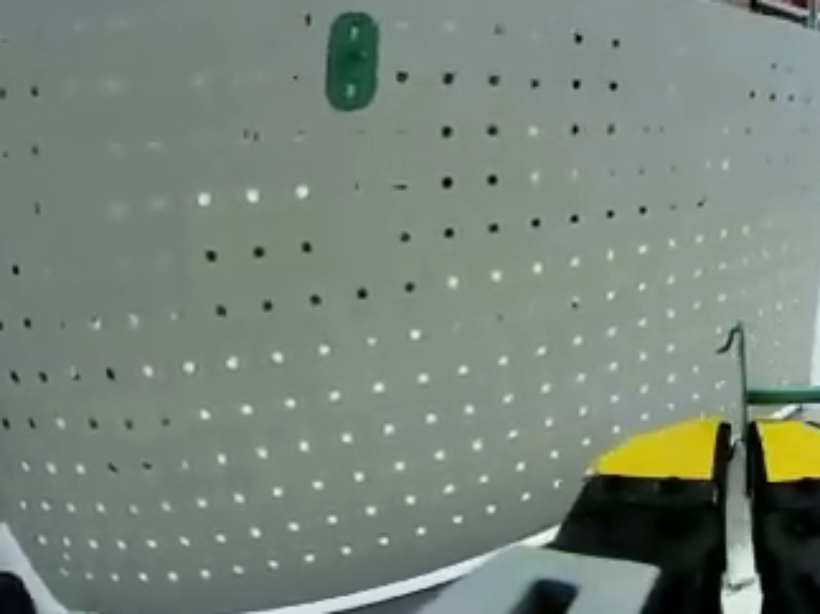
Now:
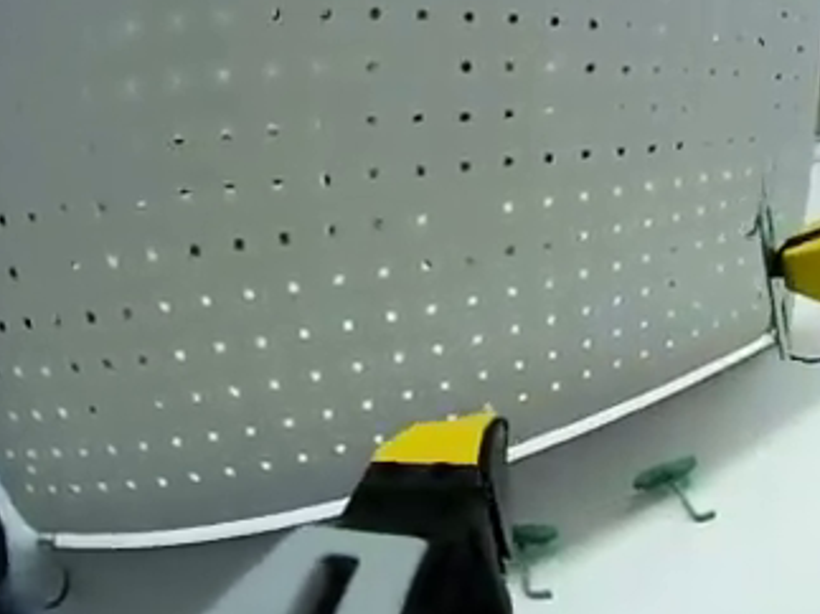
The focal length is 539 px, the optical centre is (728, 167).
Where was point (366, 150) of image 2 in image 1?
[398, 268]
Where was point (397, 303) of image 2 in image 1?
[436, 405]
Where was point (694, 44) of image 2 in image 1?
[707, 139]
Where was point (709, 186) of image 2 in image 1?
[729, 273]
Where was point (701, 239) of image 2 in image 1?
[721, 324]
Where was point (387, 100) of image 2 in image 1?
[415, 218]
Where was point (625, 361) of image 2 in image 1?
hidden
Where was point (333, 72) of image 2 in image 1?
[362, 191]
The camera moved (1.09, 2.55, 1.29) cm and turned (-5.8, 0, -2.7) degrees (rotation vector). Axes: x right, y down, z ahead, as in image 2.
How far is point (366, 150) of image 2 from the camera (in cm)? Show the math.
Match in image 1: (398, 268)
Lens distortion: too large to triangulate
Estimated depth ≈ 21.6 cm
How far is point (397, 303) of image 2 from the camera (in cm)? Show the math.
Match in image 1: (436, 405)
Lens distortion: too large to triangulate
Estimated depth ≈ 23.9 cm
